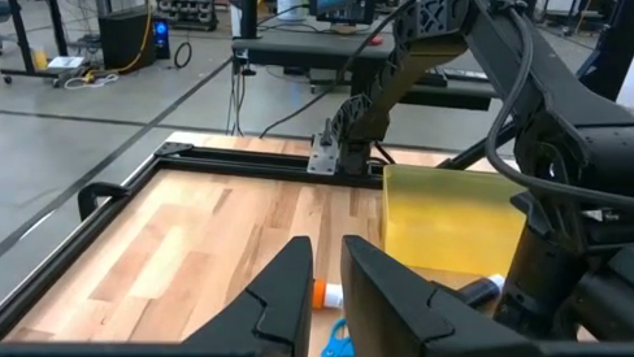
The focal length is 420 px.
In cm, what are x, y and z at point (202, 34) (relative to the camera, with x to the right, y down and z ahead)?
(-161.1, -201.0, 575.7)

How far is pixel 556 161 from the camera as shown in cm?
28.4

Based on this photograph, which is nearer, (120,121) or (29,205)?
(29,205)

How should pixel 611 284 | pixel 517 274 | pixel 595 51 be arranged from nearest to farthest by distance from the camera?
pixel 611 284
pixel 517 274
pixel 595 51

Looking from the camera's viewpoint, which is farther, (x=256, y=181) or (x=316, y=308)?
(x=256, y=181)

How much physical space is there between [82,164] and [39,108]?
1197 mm

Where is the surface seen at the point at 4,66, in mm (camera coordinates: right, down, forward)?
(-3309, -1184, 4200)

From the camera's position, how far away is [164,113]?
11.055ft

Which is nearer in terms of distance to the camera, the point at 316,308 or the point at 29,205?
the point at 316,308

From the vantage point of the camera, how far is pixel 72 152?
105.67 inches

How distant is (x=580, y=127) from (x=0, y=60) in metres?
5.516

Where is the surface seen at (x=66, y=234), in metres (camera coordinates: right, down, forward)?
(-1.216, 0.271, 1.958)

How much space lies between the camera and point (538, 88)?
30.9 cm

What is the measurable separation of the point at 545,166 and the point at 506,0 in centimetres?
15.9

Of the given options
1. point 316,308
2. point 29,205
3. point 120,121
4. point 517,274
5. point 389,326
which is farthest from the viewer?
point 120,121

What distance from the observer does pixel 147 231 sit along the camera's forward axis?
61.0cm

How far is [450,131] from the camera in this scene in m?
3.301

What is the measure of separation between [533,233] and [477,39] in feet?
0.562

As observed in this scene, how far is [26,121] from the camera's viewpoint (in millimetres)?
3067

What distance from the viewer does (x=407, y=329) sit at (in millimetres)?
64

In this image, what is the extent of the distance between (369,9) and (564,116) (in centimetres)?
119.4

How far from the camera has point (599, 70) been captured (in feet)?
2.113

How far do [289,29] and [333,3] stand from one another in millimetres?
277
